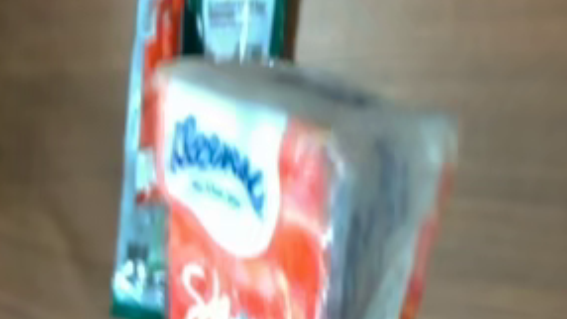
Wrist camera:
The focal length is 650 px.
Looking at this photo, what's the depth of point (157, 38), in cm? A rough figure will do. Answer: ~46 cm.
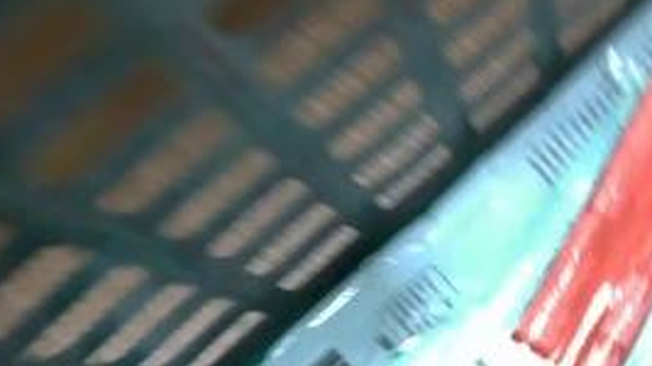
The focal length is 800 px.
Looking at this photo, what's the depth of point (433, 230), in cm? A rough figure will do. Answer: ~23 cm.
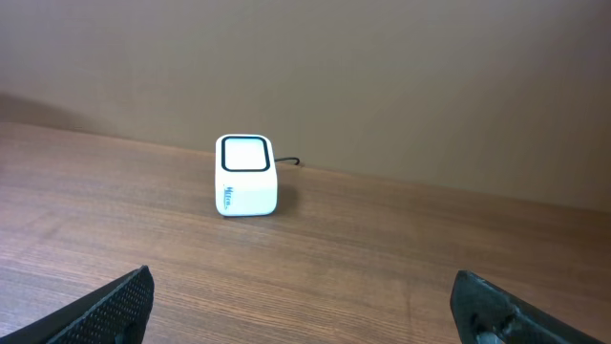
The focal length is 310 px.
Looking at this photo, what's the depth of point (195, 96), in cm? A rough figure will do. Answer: ~63 cm.
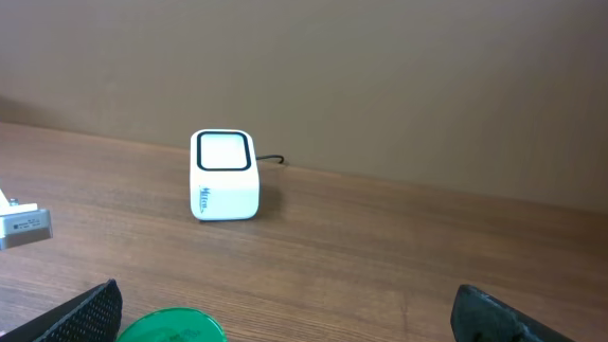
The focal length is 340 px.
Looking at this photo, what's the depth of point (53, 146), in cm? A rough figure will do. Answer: ~61 cm.
